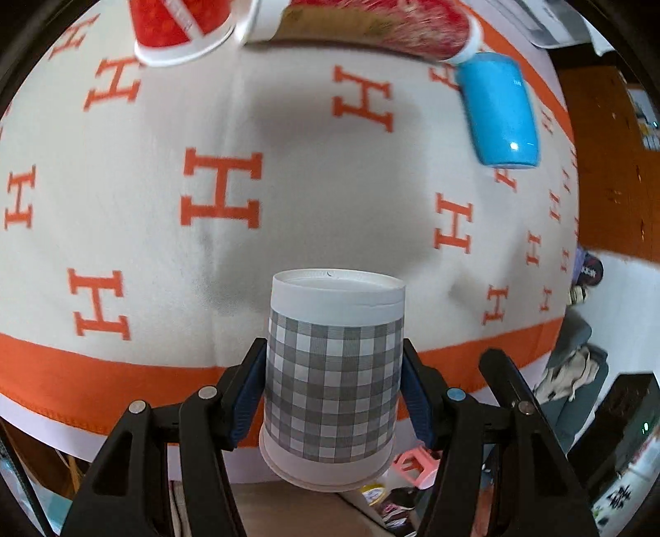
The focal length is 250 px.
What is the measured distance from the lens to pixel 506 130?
141mm

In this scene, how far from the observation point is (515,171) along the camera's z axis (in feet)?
0.699

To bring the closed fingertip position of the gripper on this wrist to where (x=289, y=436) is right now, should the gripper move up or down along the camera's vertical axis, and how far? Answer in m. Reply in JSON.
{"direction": "down", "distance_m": 0.026}

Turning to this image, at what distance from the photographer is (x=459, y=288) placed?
0.207m

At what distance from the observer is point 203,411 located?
0.215ft

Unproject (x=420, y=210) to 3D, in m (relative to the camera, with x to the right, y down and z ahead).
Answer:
(0.068, -0.052, 0.175)

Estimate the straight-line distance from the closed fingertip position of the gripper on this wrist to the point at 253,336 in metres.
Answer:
0.051

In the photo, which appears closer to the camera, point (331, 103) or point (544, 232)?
point (331, 103)

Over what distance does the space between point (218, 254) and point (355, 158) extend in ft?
0.340

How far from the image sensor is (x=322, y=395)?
0.266ft

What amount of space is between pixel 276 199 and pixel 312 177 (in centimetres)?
2.6

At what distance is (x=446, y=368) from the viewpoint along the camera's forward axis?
22.5 centimetres

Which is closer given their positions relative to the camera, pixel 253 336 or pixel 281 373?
pixel 281 373

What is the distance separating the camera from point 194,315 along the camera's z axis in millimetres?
136

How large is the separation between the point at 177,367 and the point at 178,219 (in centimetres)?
9.3

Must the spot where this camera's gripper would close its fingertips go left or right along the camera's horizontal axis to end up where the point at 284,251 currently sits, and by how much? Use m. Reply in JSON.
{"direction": "left", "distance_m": 0.026}

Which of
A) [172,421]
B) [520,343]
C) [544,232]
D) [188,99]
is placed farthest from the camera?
[520,343]

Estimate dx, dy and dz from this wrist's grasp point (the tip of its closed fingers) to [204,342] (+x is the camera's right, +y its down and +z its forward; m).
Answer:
(-0.077, 0.003, 0.010)

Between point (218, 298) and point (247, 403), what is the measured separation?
7.5 centimetres

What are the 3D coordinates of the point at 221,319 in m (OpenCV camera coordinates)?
(-0.065, 0.024, 0.142)

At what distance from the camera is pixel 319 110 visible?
135mm

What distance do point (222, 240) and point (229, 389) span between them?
0.086m

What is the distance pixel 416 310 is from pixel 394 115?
0.494ft

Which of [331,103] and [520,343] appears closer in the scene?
[331,103]

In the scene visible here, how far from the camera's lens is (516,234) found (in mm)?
230

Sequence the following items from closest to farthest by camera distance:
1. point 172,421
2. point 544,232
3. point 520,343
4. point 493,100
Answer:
point 172,421, point 493,100, point 544,232, point 520,343

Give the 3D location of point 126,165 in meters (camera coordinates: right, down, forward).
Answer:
(-0.118, -0.067, 0.101)
